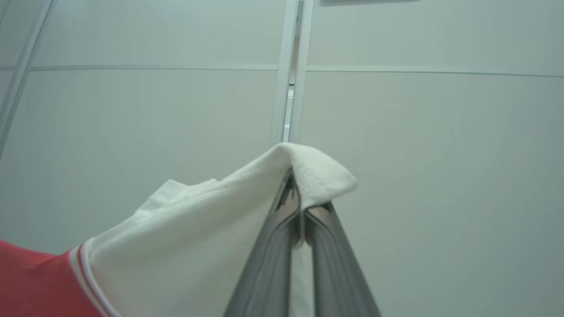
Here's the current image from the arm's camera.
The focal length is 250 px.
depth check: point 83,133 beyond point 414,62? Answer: yep
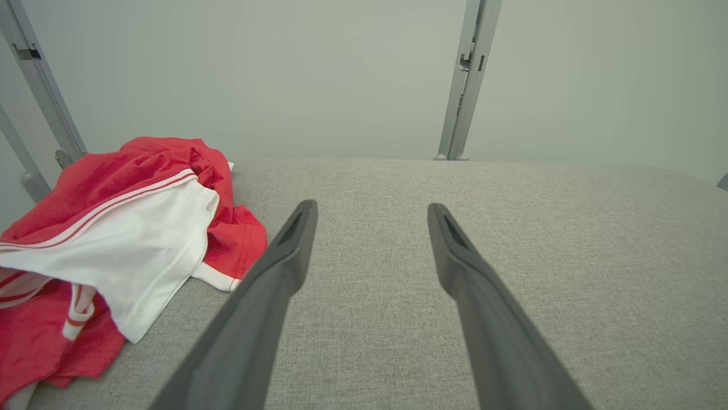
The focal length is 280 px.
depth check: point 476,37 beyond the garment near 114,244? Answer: yep
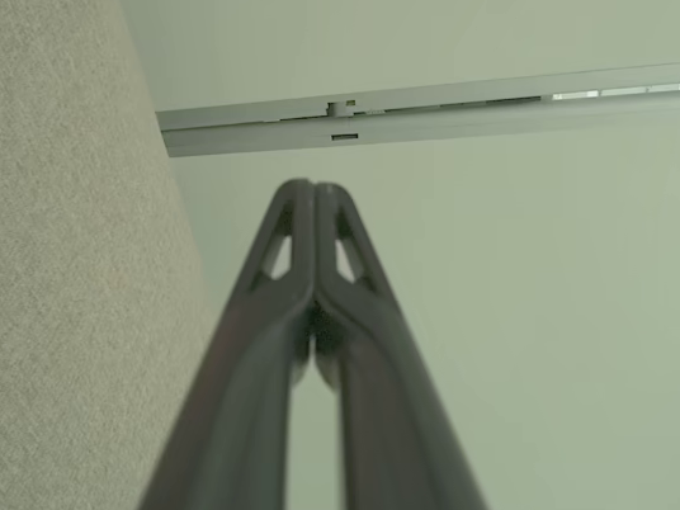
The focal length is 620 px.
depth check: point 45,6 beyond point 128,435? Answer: nope
